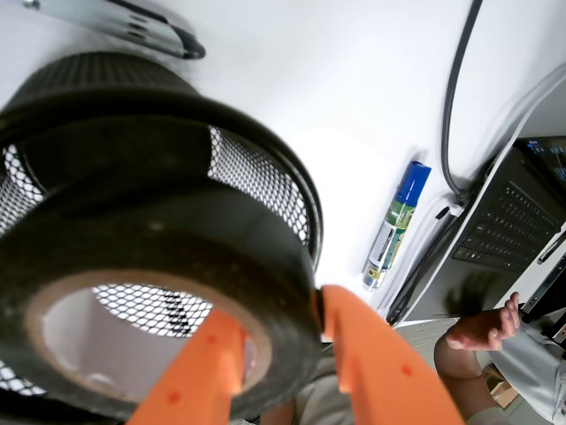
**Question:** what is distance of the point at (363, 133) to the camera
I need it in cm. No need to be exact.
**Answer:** 22 centimeters

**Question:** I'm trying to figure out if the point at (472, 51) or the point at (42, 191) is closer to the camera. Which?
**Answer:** the point at (42, 191)

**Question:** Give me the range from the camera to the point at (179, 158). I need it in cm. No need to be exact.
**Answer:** 15 centimeters

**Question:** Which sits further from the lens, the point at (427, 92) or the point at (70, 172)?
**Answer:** the point at (427, 92)

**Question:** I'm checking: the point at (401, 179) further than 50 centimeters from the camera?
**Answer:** no

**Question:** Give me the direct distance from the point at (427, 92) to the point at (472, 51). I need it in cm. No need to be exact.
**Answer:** 5 centimeters

